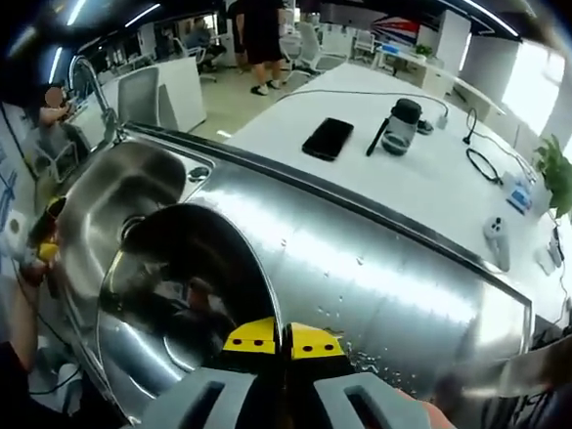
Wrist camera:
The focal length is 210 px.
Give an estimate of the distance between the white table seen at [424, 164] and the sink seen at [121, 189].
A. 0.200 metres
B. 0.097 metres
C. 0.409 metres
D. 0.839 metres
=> D
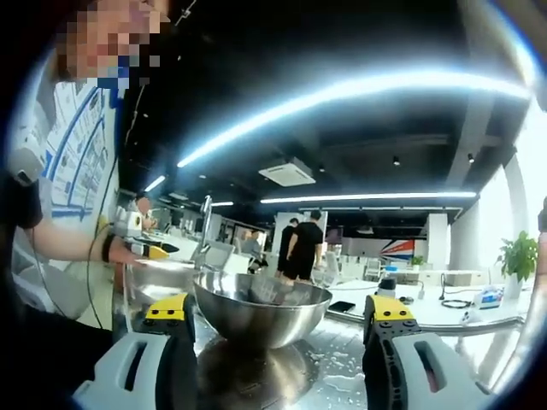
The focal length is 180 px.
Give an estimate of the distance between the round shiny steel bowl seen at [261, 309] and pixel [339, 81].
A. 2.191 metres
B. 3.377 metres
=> A
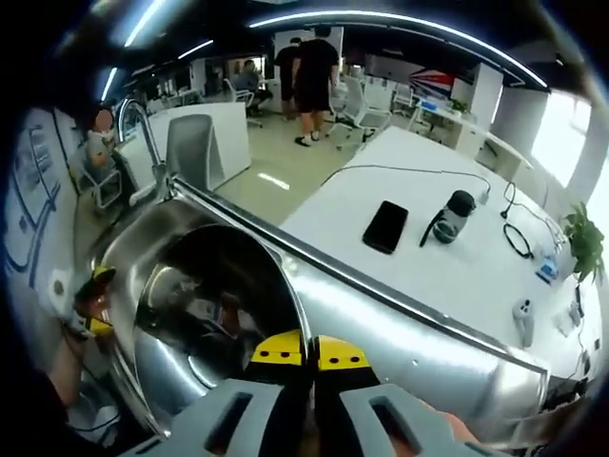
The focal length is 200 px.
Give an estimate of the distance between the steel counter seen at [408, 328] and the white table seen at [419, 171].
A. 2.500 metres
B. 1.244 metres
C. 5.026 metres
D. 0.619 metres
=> D
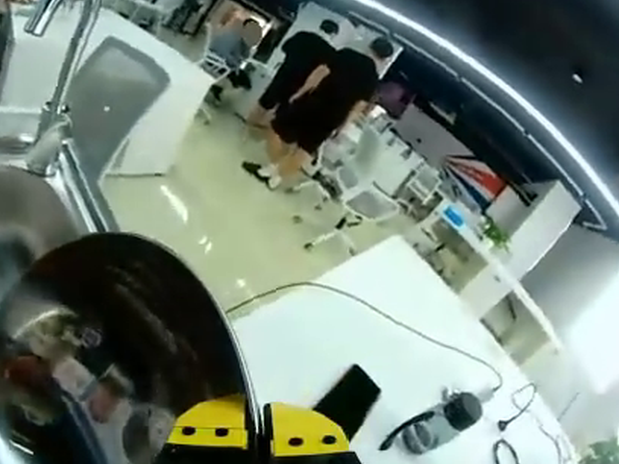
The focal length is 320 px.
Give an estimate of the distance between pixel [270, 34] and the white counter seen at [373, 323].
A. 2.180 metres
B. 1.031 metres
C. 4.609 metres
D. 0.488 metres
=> C
